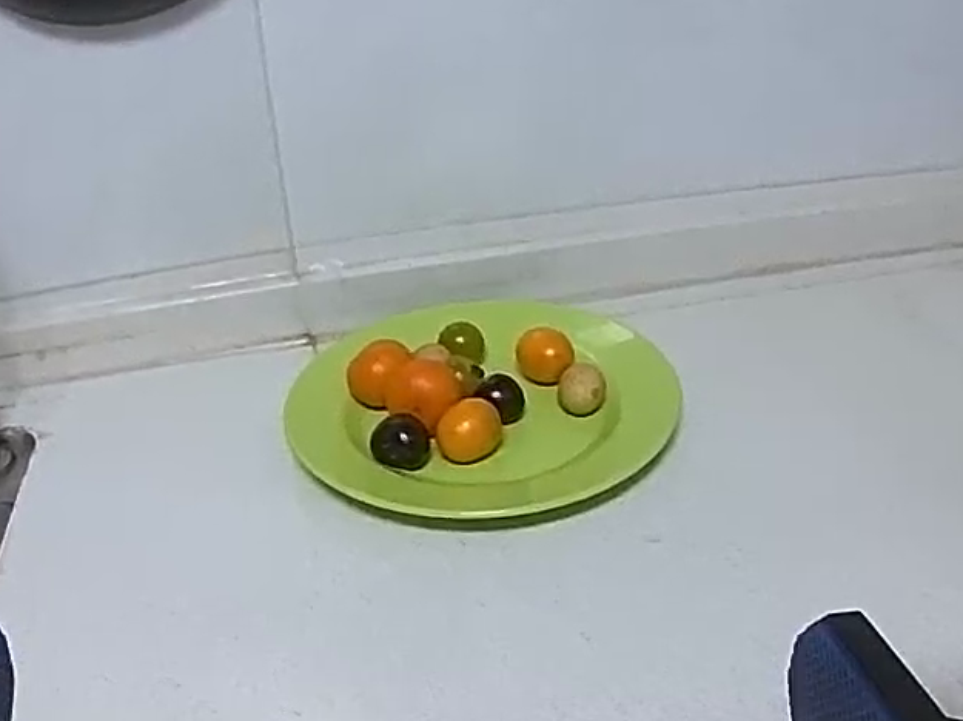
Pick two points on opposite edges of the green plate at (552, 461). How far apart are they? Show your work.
Actual span ≈ 21.4 cm
Opposite edges: (285, 411), (680, 411)
Apparent span = 680 − 285 = 395 px
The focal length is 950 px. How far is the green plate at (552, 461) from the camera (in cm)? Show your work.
Distance = focal length × actual span ÷ apparent span = 950 × 21.4 ÷ 395 = 51.5 cm
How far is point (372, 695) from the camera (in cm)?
36.0
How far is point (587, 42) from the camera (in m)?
0.579
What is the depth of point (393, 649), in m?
0.381
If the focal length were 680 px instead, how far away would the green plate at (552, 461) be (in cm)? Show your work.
Distance = focal length × actual span ÷ apparent span = 680 × 21.4 ÷ 395 = 36.8 cm
